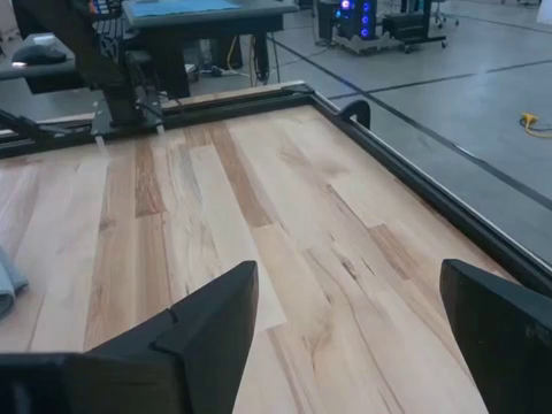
Measured from the camera, pixel x=307, y=197 is 510 millimeters away.
Along the camera's viewing axis, pixel x=390, y=337 is 316 millimeters out.
From pixel x=450, y=63 to pixel x=380, y=179 it is 4018 millimeters.
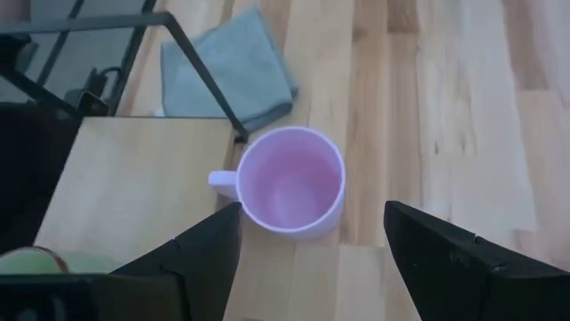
Measured from the camera, pixel x=250, y=297 is 285 millimeters away.
Along the camera's viewing axis, pixel x=368, y=126 is 326 millimeters out.
From pixel x=495, y=176 to pixel x=280, y=50 it is 289 millimeters.
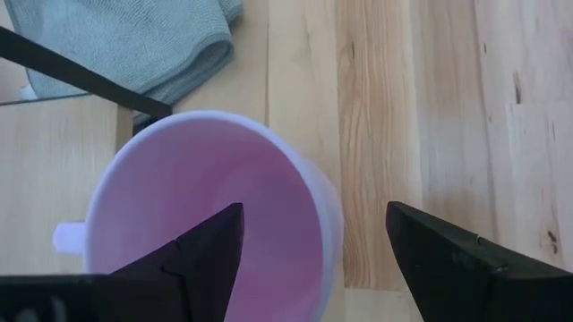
Measured from the camera, pixel x=272, y=46 is 190 millimeters away.
Along the camera's viewing axis, pixel x=165, y=254 is 66 millimeters out.
From pixel x=89, y=139 to pixel x=272, y=46 it is 123 millimeters.
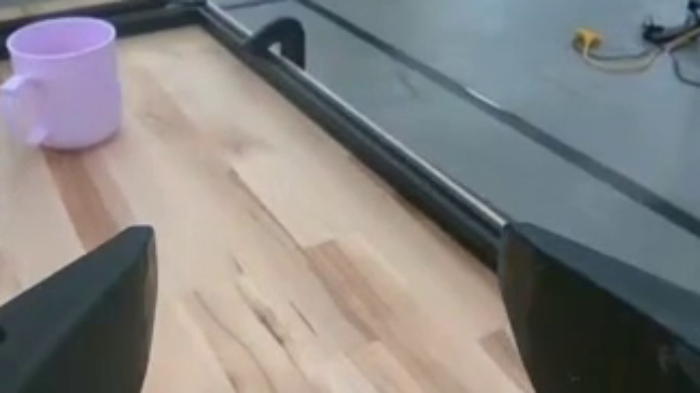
Measured from the camera, pixel x=180, y=260 is 457 millimeters away.
Along the camera's viewing axis, pixel x=288, y=141 is 593 millimeters out.
From pixel x=372, y=93 to pixel x=644, y=20 it is 1500 millimeters.
